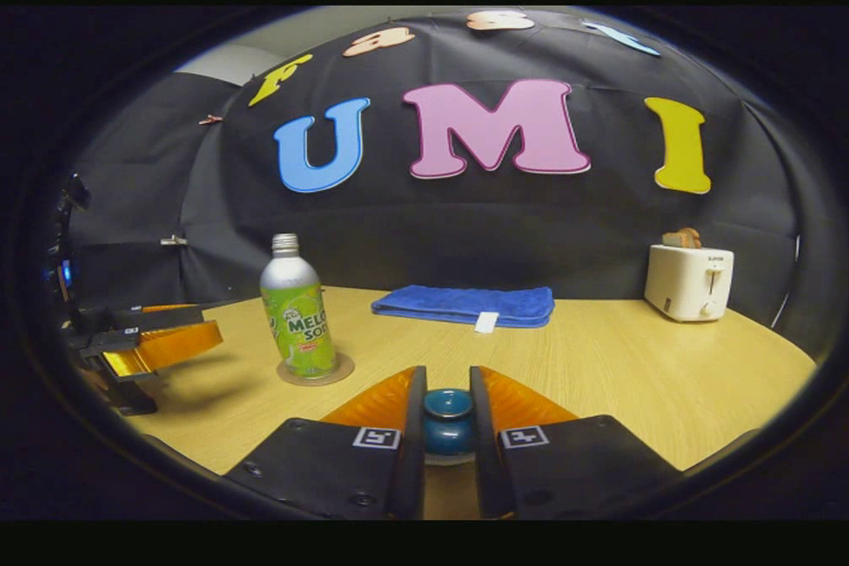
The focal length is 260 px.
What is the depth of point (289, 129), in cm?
45.4
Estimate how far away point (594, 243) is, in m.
0.461
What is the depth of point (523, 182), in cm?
45.1
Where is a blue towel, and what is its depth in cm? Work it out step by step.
Pixel: (413, 302)
Edge pixels: (371, 304), (553, 308)
Span in the image = √((553 − 371)² + (308 − 304)²) = 182 px
Physical span ≈ 35.1 cm
Distance = focal length × physical span ÷ span in the image = 260 × 35.1 ÷ 182 = 50.1 cm
